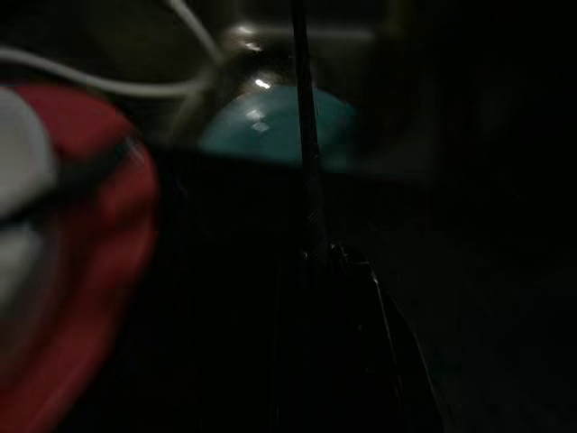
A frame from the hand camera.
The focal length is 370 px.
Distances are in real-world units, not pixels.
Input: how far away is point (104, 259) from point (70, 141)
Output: 6 centimeters
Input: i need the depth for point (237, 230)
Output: 16 centimeters
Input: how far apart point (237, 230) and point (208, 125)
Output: 28 centimeters
